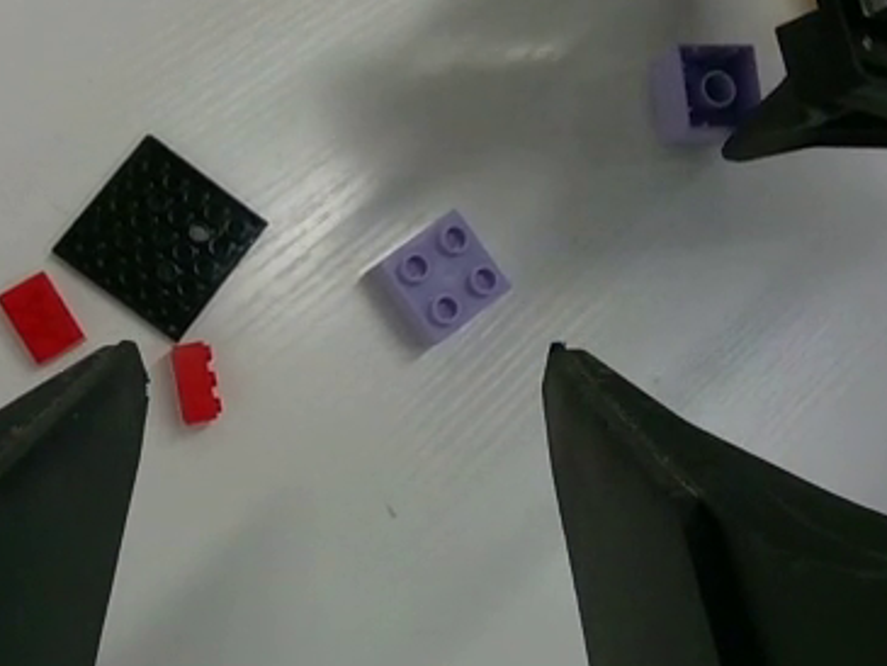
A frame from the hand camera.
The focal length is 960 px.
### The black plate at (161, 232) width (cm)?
4.6

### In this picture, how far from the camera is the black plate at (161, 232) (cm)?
29.6

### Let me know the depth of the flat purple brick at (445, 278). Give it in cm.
29.8

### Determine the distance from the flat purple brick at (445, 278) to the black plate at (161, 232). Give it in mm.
90

